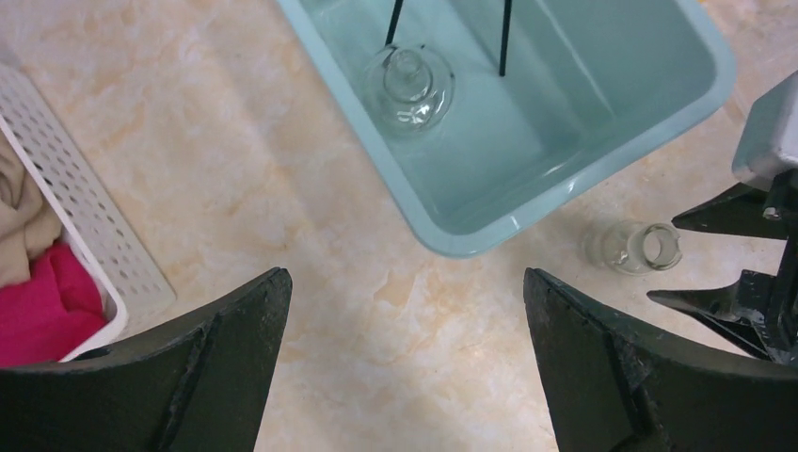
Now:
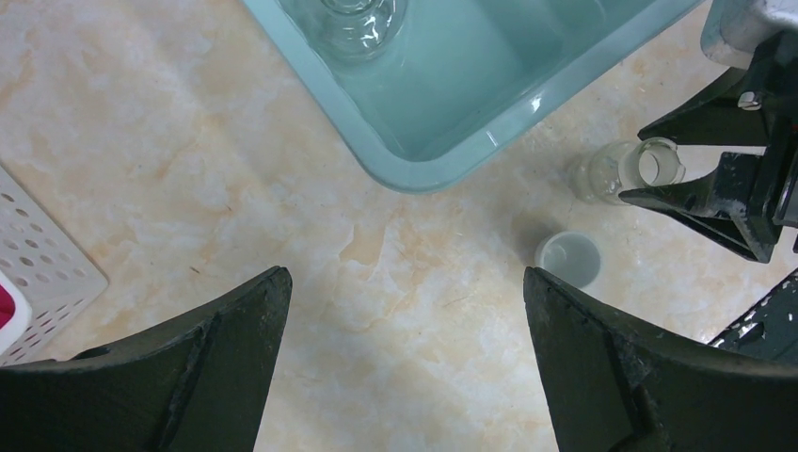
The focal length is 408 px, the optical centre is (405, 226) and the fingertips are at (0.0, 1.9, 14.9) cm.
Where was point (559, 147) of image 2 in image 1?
[572, 220]
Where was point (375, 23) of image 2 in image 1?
[424, 111]
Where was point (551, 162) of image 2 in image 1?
[565, 232]
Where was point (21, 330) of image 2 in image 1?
[117, 332]
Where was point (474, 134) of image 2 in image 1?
[503, 218]
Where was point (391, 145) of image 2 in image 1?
[428, 206]
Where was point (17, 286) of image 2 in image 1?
[120, 295]
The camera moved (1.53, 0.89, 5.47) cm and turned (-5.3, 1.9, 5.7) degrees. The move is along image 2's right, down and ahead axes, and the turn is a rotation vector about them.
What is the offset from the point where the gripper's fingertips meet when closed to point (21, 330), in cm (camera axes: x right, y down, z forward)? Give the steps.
Same point in image 1: (117, 332)
Lens distortion: small
Corrected for the turn = (117, 332) rotated by (5.3, -1.9, -5.7) degrees = (113, 323)
Parallax in x = 113 - 21 = 92 px
Pixels from centre = 113 - 405 = -292 px
Depth = (focal length * move right - pixels from centre * move ahead) / parallax = (408 * 1.53 - (-292) * 5.47) / 92 = (624.24 - (-1597.24)) / 92 = 2221.48 / 92 = 24.1 cm
Right of the camera ≈ -23.0 cm
Down from the camera ≈ 6.2 cm
From the fingertips = (right, down, depth) - fingertips = (-23.0, 6.2, 24.1) - (0.0, 1.9, 14.9) = (-23.0, 4.3, 9.2) cm
If I closed now, would that point be between the fingertips? no
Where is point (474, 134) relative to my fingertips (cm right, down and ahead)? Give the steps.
Same point in image 1: (503, 218)
Lens distortion: small
Corrected for the turn = (503, 218) rotated by (5.3, -1.9, -5.7) degrees = (486, 171)
Parallax in y = 171 - 134 = 37 px
Pixels from centre = 171 - 226 = -55 px
Depth = (focal length * move down - pixels from centre * move ahead) / parallax = (408 * 0.89 - (-55) * 5.47) / 37 = (363.12 - (-300.85)) / 37 = 663.97 / 37 = 17.9 cm
Right of the camera = (x - centre x) * depth / focal length = (474 - 405) * 17.9 / 408 = 3.0 cm
Down from the camera = (y - centre y) * depth / focal length = (134 - 226) * 17.9 / 408 = -4.0 cm
From the fingertips = (right, down, depth) - fingertips = (3.0, -4.0, 17.9) - (0.0, 1.9, 14.9) = (3.0, -5.9, 3.0) cm
If I closed now, would that point be between the fingertips? no
